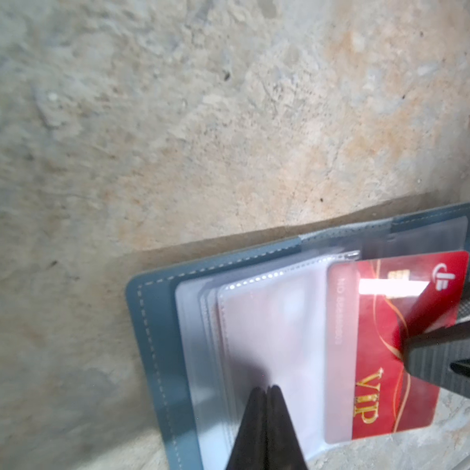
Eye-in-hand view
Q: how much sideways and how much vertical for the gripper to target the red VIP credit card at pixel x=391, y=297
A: Right 51 millimeters, up 27 millimeters
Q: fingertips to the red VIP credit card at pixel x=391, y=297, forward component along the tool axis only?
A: 21 millimeters
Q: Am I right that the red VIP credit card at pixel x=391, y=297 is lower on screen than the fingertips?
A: No
